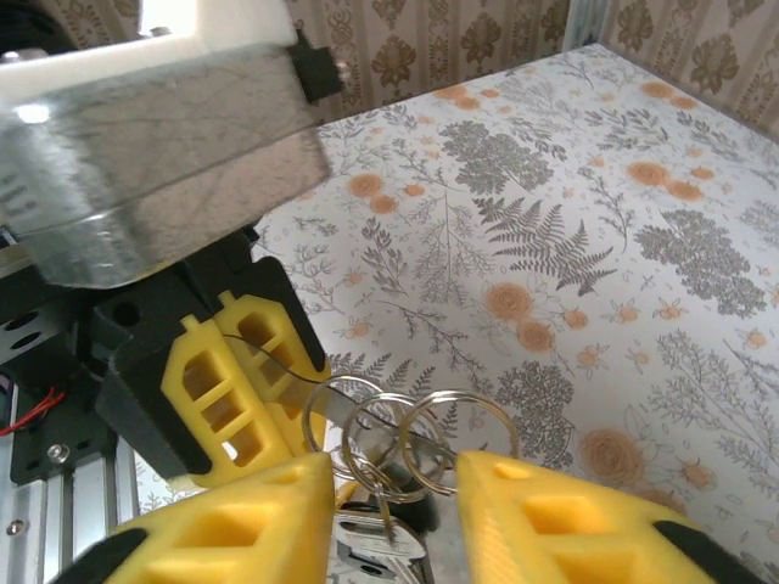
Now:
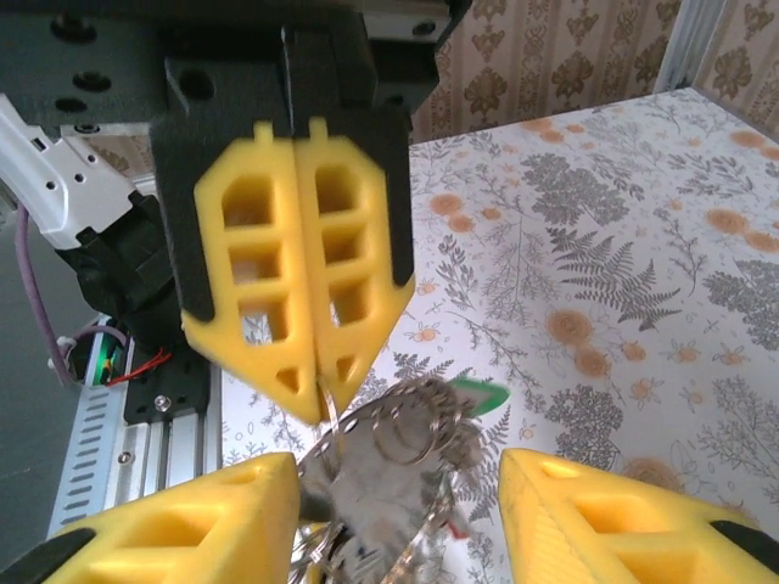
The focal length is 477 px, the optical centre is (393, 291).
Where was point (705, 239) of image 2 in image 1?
[630, 193]
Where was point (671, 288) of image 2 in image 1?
[604, 248]
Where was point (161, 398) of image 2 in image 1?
[56, 448]
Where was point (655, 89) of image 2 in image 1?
[564, 47]
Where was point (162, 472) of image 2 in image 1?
[67, 536]
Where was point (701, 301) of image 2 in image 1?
[634, 257]
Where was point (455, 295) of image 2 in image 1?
[385, 281]
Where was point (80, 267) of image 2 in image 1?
moved
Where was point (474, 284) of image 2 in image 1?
[403, 267]
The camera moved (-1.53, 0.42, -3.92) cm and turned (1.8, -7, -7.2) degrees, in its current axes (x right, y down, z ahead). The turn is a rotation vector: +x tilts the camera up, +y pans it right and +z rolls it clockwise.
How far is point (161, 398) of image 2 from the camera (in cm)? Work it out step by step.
Same point in image 1: (56, 448)
Lens distortion: small
With the camera's turn undone = (56, 448) rotated by (-1.8, 7, 7.2) degrees = (118, 415)
Shift in x = 118 − 161 = -43 px
Pixels from centre = 118 − 393 = -275 px
Depth = (focal length × move right − pixels from centre × move ahead) ÷ shift = (477 × (-1.53) − (-275) × (-3.92)) ÷ (-43) = (-729.81 − 1078) ÷ (-43) = -1807.81 ÷ (-43) = 42.0 cm
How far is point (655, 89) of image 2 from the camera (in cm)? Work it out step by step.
Same point in image 1: (564, 47)
Lens distortion: small
With the camera's turn undone = (564, 47) rotated by (-1.8, 7, 7.2) degrees = (660, 80)
Shift in y = 80 − 89 = -9 px, too small to triangulate
Depth ≈ 78.0 cm
